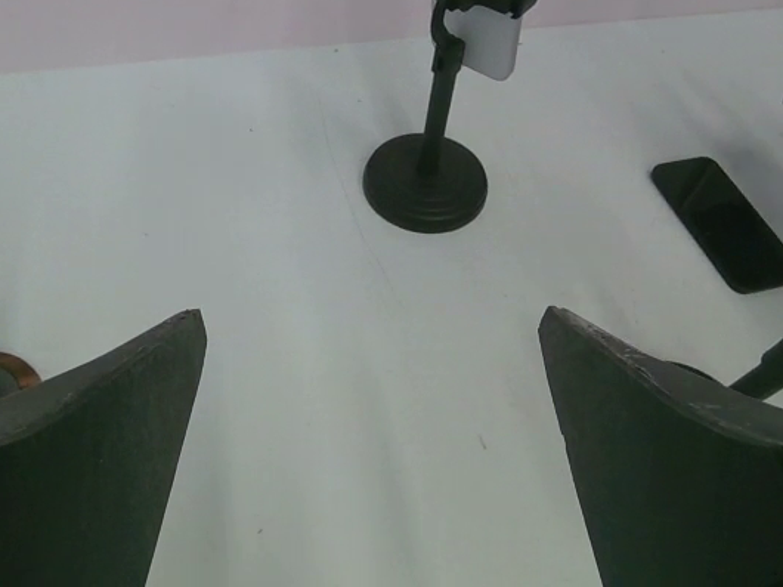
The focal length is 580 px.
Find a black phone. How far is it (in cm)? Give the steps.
Pixel: (740, 246)
Edge pixels: (672, 161), (774, 287)
Size in the image = √((774 - 672)² + (287 - 161)²) = 162 px
Physical size ≈ 14.8 cm
Distance from the camera = focal length · physical size / size in the image = 580 · 14.8 / 162 = 53.0 cm
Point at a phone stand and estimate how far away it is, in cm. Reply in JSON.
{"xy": [423, 181], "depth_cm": 51.0}
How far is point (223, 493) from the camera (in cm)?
35.8
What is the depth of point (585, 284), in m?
0.48
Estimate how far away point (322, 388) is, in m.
0.41
